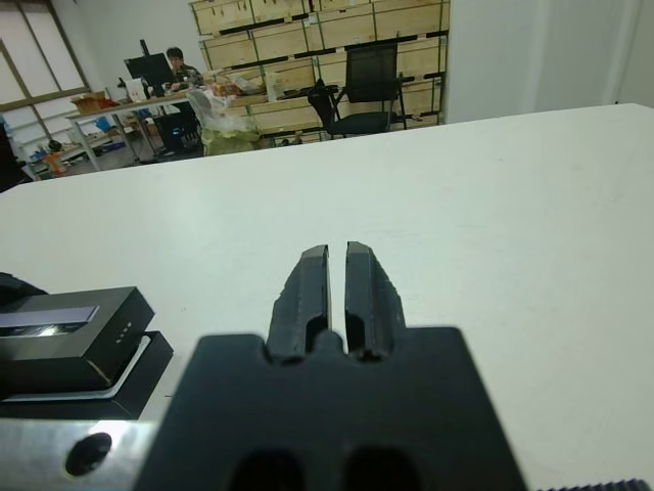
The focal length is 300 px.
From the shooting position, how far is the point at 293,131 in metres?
2.623

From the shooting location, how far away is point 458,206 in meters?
0.321

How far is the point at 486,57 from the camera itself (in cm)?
225.6

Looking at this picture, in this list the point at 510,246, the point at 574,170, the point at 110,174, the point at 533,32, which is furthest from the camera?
the point at 533,32

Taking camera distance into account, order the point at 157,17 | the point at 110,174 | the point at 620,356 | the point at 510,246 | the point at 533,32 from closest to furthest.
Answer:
the point at 620,356 → the point at 510,246 → the point at 110,174 → the point at 533,32 → the point at 157,17

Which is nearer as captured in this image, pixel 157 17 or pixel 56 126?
pixel 157 17

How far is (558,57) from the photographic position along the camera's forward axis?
2.150 meters

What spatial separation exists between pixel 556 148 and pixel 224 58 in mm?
3099

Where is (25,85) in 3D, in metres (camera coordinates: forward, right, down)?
(3.618, -3.941, -2.233)

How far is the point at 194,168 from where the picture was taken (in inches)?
23.25

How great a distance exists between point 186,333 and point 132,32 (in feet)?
16.368

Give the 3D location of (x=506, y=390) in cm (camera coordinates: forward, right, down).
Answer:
(15.5, 8.6, 6.5)

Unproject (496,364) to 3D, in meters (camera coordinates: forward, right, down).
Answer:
(0.167, 0.087, 0.056)

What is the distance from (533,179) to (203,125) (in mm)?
2527

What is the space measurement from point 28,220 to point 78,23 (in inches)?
204.52

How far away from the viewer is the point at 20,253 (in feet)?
1.233

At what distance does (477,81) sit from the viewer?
92.60 inches

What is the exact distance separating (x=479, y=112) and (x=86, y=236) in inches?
111.07

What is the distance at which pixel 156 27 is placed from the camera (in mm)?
3479

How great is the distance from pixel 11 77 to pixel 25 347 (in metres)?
5.578

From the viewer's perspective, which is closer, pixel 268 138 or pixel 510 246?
pixel 510 246

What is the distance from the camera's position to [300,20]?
2.413 metres

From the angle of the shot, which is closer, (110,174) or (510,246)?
(510,246)
